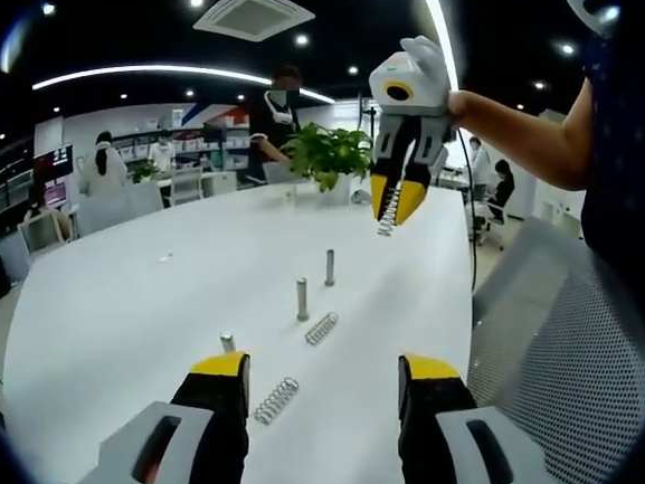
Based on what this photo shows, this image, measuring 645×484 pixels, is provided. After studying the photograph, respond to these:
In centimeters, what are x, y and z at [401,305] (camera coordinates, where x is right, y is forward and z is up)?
(11.5, 32.2, -9.2)

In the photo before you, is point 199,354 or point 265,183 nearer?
point 199,354

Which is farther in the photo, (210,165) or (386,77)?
(210,165)

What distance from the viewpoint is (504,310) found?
0.253m

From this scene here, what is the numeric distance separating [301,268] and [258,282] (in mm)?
84

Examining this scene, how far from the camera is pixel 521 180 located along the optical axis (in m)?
3.501

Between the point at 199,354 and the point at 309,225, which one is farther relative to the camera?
the point at 309,225

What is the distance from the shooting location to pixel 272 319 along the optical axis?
0.293 metres

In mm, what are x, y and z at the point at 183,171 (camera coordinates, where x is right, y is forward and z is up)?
(-1764, 2549, 900)

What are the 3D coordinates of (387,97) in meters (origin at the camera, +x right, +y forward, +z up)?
(0.065, 0.206, 0.150)

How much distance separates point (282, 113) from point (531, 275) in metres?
1.616

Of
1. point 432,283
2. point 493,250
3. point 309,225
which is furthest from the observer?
point 493,250

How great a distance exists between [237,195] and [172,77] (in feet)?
14.339

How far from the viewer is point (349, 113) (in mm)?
4801

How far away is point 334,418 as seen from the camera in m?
0.162

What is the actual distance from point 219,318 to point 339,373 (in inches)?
6.88

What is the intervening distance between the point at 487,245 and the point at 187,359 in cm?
365.8

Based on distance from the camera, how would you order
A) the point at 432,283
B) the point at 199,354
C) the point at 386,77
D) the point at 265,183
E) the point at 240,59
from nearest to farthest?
1. the point at 386,77
2. the point at 199,354
3. the point at 432,283
4. the point at 265,183
5. the point at 240,59

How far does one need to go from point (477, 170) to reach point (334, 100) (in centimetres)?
354.6

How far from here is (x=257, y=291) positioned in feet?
1.159

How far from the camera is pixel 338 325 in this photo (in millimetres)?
284

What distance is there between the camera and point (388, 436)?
141 millimetres

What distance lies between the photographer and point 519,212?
3732 mm
